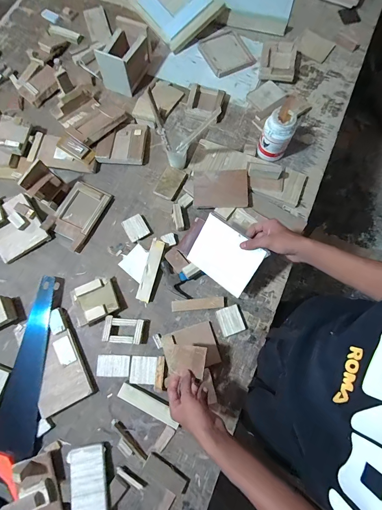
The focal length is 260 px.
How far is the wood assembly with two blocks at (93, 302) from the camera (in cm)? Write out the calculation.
Endpoints: (74, 309), (116, 294)
Real span: about 11.1 cm
Span in the image = sqrt((116 - 74)^2 + (309 - 294)^2) = 45 px
Distance from the camera = focal length * real span / span in the image = 260 * 11.1 / 45 = 64.1 cm
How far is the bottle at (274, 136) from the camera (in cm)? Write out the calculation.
Endpoints: (289, 108), (263, 159)
Real span: about 15.4 cm
Span in the image = sqrt((289 - 263)^2 + (159 - 108)^2) = 57 px
Distance from the camera = focal length * real span / span in the image = 260 * 15.4 / 57 = 70.2 cm
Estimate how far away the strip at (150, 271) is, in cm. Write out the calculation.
Endpoints: (159, 240), (141, 301)
Real span: about 16.4 cm
Span in the image = sqrt((159 - 141)^2 + (301 - 240)^2) = 64 px
Distance from the camera = focal length * real span / span in the image = 260 * 16.4 / 64 = 66.6 cm
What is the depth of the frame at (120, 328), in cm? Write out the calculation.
Endpoints: (103, 328), (143, 333)
Real span: about 9.8 cm
Span in the image = sqrt((143 - 103)^2 + (333 - 328)^2) = 40 px
Distance from the camera = focal length * real span / span in the image = 260 * 9.8 / 40 = 63.7 cm
